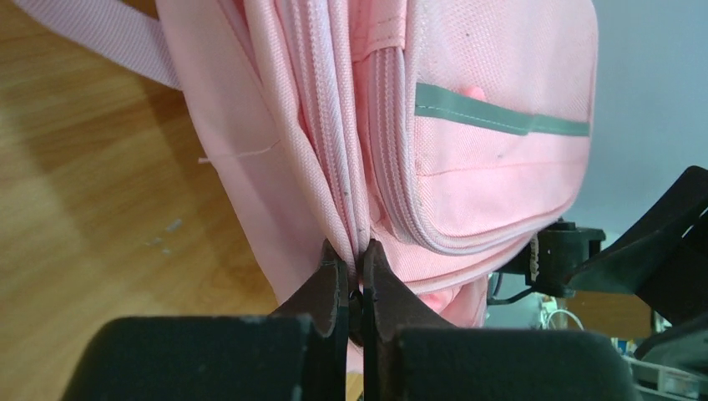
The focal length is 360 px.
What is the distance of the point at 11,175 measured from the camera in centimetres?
13.6

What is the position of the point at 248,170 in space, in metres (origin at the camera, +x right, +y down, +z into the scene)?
(-0.042, -0.013, 0.136)

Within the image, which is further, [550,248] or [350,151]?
[550,248]

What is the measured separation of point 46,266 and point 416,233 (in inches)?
5.88

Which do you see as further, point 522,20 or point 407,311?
point 522,20

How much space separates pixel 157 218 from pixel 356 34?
13.4 cm

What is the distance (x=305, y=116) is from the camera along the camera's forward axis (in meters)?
0.11

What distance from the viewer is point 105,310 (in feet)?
0.53

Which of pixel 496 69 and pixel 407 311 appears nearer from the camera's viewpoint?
pixel 407 311

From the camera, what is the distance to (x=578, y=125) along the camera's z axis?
248mm

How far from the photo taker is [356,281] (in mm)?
99

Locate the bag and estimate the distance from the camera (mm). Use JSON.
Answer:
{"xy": [467, 124], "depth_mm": 170}

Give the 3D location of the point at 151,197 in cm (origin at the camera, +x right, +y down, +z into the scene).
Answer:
(-10.3, -0.3, 17.7)

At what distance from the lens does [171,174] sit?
184mm

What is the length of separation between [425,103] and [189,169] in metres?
0.13

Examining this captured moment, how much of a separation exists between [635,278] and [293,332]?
31.4cm

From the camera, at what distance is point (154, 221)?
0.18 m

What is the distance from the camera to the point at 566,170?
0.786 ft
